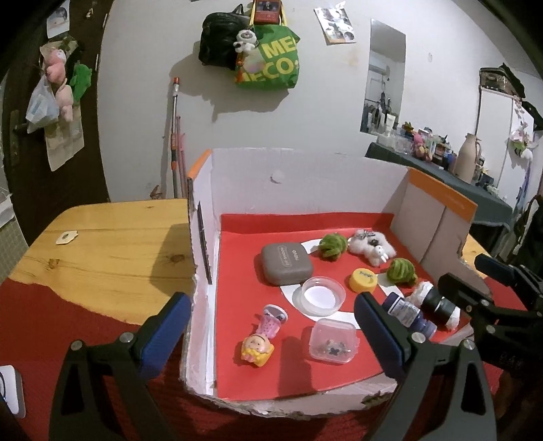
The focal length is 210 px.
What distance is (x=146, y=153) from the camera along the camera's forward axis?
1.087m

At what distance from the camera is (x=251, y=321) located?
162mm

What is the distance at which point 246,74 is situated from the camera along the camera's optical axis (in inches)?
30.96

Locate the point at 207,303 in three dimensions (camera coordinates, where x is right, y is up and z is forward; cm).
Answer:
(-5.7, -6.0, 17.1)

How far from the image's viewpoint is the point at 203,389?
0.100 metres

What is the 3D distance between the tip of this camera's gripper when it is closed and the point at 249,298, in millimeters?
61

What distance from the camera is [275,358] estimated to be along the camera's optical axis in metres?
0.133

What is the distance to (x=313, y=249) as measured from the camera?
0.820 feet

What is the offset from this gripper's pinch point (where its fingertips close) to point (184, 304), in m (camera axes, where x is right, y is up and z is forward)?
(-0.045, -0.001, -0.033)

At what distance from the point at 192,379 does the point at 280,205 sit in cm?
21.3

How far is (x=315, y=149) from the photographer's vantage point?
1.195m

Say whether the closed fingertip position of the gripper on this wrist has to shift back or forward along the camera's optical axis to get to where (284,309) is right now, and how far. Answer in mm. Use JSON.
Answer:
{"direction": "forward", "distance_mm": 44}

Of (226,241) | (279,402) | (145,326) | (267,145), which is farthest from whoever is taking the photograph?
(267,145)

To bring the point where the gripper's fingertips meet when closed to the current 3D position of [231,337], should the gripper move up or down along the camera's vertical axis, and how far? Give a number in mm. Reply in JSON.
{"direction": "down", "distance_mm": 45}

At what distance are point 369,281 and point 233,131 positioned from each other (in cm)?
115.8

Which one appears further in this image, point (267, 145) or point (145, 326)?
point (267, 145)

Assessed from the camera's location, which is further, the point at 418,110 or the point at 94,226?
the point at 418,110

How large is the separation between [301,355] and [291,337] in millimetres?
18

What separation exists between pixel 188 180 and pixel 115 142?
1459 millimetres

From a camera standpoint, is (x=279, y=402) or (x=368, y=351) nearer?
(x=279, y=402)

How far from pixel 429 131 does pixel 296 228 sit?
153.4 centimetres

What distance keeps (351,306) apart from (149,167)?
140.1 centimetres

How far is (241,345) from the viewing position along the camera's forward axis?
0.464ft

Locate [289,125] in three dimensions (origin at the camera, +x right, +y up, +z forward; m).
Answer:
(0.103, 0.649, 1.097)

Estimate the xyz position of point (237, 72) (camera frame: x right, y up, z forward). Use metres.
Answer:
(-0.171, 0.798, 0.776)

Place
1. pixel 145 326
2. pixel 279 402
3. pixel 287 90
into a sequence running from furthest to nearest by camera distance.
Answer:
1. pixel 287 90
2. pixel 279 402
3. pixel 145 326

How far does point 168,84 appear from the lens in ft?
2.824
